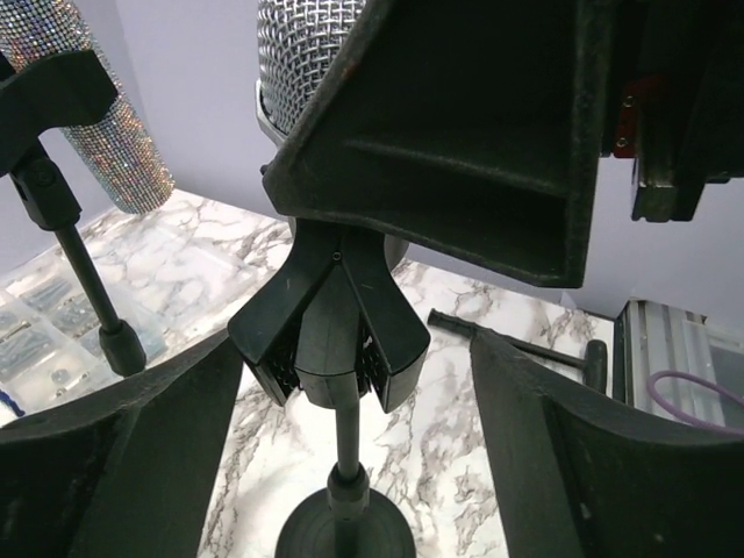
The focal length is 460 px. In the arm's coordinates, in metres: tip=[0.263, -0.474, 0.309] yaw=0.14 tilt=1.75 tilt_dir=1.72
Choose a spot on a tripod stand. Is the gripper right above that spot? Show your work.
Tripod stand: at (331, 328)
Spot straight below the gripper: (355, 341)
Gap right in the picture ≈ -0.006 m
Gap up in the picture ≈ -0.017 m (as if seen from straight overhead; perspective puts the point's pixel above the landing spot)
Picture right, in the arm's axes = (cos(yaw), sin(yaw)) = (cos(0.14), sin(0.14)) = (0.990, 0.140)
Picture up, in the arm's axes = (-sin(yaw), cos(yaw)) = (-0.140, 0.990)
Move = gap right * picture right + gap up * picture up = -0.006 * (0.990, 0.140) + (-0.017) * (-0.140, 0.990) = (-0.004, -0.018) m
Goal = tip + move = (0.263, -0.474) + (-0.004, -0.018) = (0.259, -0.492) m
Distance to move = sqrt((-0.004)^2 + (-0.018)^2) = 0.018 m
Lined up (within 0.02 m)? 0.018 < 0.02, so yes
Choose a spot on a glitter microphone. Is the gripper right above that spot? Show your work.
Glitter microphone: at (117, 150)
Spot straight below the gripper: (355, 341)
Gap right in the picture ≈ -0.140 m
Gap up in the picture ≈ 0.143 m
Picture right, in the arm's axes = (cos(yaw), sin(yaw)) = (cos(0.14), sin(0.14)) = (0.990, 0.140)
Picture up, in the arm's axes = (-sin(yaw), cos(yaw)) = (-0.140, 0.990)
Move = gap right * picture right + gap up * picture up = -0.140 * (0.990, 0.140) + 0.143 * (-0.140, 0.990) = (-0.159, 0.122) m
Goal = tip + move = (0.263, -0.474) + (-0.159, 0.122) = (0.104, -0.352) m
Distance to move = sqrt((-0.159)^2 + 0.122^2) = 0.200 m
Lined up (within 0.02 m)? 0.200 >= 0.02, so no
